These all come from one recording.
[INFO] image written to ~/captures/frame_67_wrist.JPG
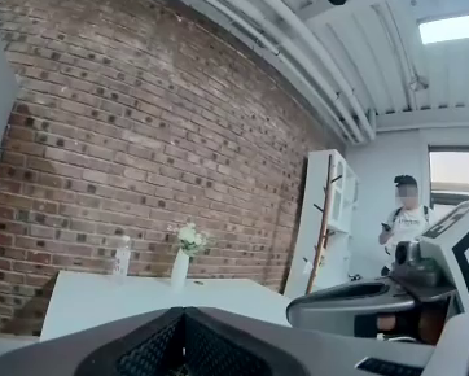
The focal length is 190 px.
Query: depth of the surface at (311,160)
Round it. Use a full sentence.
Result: The surface at (311,160) has a depth from the camera of 1.9 m.
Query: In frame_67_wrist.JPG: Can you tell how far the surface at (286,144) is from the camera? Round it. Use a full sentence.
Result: The distance from the camera to the surface at (286,144) is 1.8 m.
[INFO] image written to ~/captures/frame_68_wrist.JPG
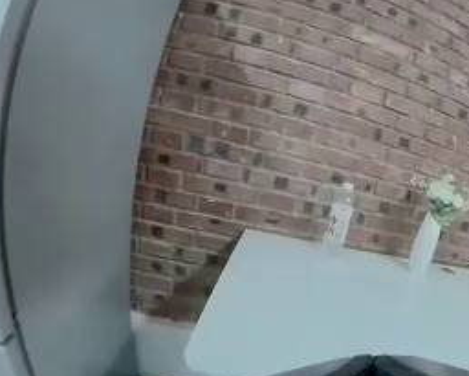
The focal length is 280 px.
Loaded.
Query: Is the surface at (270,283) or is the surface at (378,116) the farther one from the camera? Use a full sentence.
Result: For the surface at (270,283) versus the surface at (378,116), the deeper object is the surface at (378,116).
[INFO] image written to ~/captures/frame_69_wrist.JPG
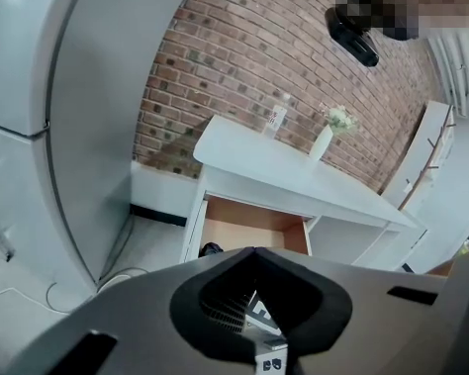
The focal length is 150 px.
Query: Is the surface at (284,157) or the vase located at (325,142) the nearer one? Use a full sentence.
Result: Of the two, the surface at (284,157) and the vase located at (325,142), the one nearest the camera is the surface at (284,157).
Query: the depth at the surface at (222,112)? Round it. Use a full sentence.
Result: The camera sees the surface at (222,112) at a depth of 0.7 m.
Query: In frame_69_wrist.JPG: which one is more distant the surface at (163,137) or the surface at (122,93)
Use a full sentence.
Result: Between the surface at (163,137) and the surface at (122,93), the greater distance from the camera belongs to the surface at (163,137).
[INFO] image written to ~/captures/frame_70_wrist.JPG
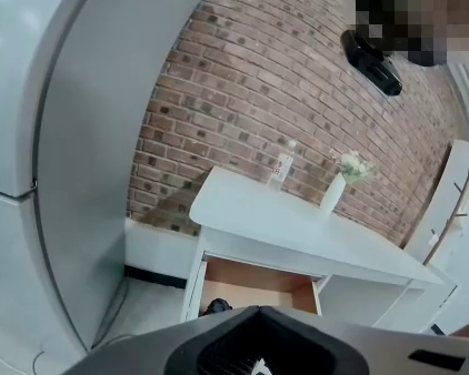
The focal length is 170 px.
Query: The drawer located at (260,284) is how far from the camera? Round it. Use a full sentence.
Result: The depth of the drawer located at (260,284) is 0.4 m.
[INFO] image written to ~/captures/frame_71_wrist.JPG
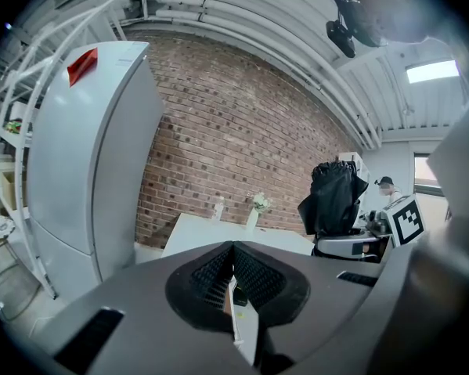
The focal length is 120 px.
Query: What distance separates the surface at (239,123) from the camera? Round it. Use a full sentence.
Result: Looking through the camera, the surface at (239,123) is about 0.9 m away.
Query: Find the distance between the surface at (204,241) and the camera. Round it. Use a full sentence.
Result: In camera coordinates, the surface at (204,241) has a depth of 0.6 m.
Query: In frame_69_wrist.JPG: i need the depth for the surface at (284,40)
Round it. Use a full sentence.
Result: Seen from the camera, the surface at (284,40) lies at a depth of 0.5 m.
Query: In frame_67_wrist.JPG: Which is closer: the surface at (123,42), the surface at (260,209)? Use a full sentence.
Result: In the depth comparison of the surface at (123,42) and the surface at (260,209), the closer one is the surface at (123,42).
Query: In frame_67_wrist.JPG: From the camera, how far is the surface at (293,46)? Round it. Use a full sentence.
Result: The estimated depth of the surface at (293,46) from the camera is 1.4 m.
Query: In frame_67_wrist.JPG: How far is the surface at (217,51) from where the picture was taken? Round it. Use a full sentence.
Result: The camera is separated from the surface at (217,51) by 1.3 m.
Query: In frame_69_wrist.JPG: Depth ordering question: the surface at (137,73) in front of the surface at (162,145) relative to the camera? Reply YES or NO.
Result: YES
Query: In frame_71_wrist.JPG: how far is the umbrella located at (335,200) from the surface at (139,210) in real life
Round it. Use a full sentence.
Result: The segment joining the surface at (139,210) and the umbrella located at (335,200) has a length of 1.1 m.
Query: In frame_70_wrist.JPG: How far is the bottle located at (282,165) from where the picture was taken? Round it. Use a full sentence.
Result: The distance between the lens and the bottle located at (282,165) is 0.7 m.
